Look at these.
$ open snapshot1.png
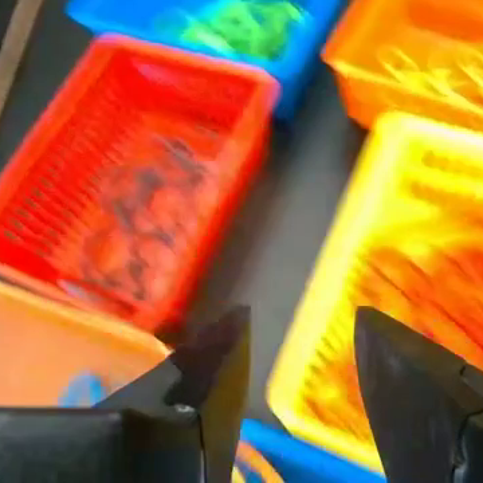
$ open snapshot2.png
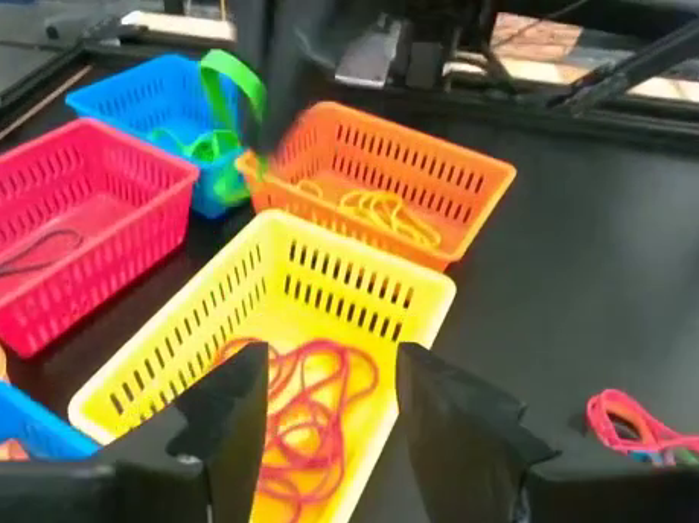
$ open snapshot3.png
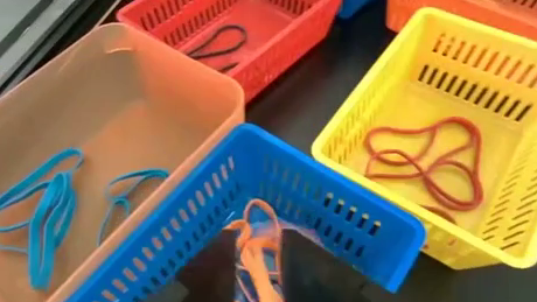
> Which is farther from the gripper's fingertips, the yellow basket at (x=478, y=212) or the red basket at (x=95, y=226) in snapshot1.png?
The red basket
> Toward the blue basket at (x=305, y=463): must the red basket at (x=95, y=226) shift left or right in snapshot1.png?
Right
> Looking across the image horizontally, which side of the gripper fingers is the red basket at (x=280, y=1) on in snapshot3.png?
Right
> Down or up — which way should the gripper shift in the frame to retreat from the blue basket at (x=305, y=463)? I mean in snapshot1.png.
Up
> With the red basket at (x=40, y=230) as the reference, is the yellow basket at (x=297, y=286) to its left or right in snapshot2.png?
Right
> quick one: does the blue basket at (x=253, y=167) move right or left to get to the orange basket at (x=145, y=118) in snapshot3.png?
Left
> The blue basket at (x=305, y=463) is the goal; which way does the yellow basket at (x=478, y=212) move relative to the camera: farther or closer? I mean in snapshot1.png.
Closer
